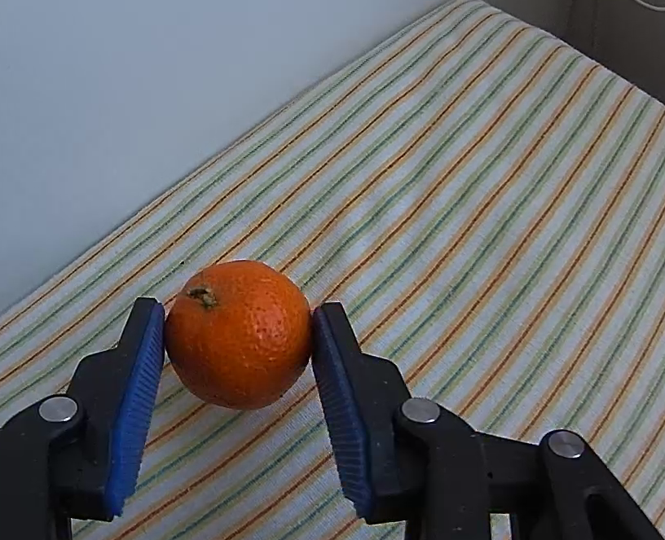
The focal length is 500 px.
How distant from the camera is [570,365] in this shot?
0.411 feet

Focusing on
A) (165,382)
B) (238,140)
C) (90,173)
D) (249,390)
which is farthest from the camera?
(238,140)

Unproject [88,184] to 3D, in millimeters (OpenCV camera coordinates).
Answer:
(-83, -28, 156)

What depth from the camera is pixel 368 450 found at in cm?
8.0

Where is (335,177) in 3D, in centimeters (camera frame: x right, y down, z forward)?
(0.1, -2.9, 16.0)

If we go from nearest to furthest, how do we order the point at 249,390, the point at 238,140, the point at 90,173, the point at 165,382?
1. the point at 249,390
2. the point at 165,382
3. the point at 90,173
4. the point at 238,140

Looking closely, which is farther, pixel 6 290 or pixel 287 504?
pixel 6 290

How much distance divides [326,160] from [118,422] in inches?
4.41

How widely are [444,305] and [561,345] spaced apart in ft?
0.12

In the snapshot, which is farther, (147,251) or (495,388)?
(147,251)

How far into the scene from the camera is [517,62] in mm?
179

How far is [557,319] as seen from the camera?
13.2 cm

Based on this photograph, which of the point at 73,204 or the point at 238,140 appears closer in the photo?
the point at 73,204

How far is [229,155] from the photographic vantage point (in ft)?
0.55

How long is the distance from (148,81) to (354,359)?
111 millimetres

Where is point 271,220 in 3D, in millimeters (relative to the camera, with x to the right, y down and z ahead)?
(-19, -15, 154)

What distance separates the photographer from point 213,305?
0.357 feet

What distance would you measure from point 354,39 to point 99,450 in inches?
7.34

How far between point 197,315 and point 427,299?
6.3cm

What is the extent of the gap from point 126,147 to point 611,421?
0.17 meters

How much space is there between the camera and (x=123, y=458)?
0.07 meters

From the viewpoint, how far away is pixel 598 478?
70 mm

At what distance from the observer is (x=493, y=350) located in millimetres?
130
